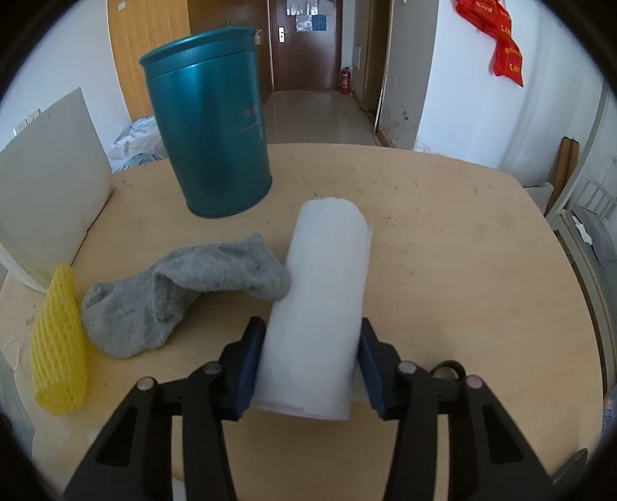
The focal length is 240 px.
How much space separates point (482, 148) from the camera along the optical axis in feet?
3.613

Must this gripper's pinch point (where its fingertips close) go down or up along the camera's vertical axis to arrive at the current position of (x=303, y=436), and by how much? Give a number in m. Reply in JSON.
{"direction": "down", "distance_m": 0.050}

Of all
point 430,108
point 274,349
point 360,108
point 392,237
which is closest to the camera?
point 274,349

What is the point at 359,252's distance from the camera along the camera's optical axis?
0.399 ft

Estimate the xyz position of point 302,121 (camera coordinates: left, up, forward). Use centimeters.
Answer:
(6.8, 141.1, 207.1)

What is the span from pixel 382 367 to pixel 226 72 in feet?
0.572

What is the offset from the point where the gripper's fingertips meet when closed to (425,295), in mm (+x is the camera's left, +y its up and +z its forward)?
(-75, 15, 11)

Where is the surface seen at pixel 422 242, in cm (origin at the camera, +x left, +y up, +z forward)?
(-8.7, 1.5, 16.6)

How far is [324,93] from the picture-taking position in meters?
2.785

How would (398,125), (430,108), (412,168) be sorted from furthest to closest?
(398,125), (430,108), (412,168)

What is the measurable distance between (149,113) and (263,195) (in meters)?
1.594

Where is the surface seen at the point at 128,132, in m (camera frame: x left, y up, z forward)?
(1.155, 0.834, 1.006)

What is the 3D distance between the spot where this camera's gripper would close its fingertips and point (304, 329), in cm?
3.9

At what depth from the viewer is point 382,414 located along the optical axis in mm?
64

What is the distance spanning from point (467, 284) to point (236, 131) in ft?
0.641

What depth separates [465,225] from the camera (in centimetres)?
17.9

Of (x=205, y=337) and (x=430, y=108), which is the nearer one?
(x=205, y=337)

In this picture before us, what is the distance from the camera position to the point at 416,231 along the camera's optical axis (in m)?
0.173

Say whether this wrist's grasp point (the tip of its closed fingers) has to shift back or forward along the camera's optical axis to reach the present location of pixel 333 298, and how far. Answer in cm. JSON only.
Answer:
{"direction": "back", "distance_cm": 2.9}

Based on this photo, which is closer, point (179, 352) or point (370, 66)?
point (179, 352)

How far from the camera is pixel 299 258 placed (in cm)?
11.6

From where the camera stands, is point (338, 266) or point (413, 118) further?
point (413, 118)

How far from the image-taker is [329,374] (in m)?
0.082

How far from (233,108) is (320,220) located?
0.095 metres

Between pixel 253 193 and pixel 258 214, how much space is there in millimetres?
18

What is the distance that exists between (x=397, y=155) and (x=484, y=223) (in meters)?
0.127

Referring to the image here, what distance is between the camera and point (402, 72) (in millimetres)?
1098
